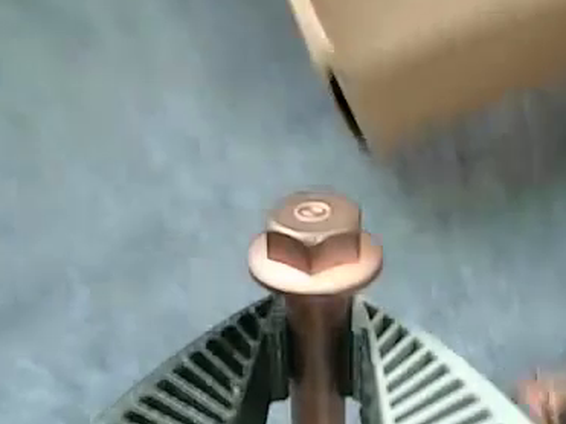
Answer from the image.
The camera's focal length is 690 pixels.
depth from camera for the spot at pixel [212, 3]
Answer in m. 0.290m.
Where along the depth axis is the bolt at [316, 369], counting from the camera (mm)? 119mm.
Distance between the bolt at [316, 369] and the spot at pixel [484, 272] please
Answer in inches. 5.1in.
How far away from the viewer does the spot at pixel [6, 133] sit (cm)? 29.5cm.
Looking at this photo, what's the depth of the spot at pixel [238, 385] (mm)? 102mm.
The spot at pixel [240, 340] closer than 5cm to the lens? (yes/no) No.
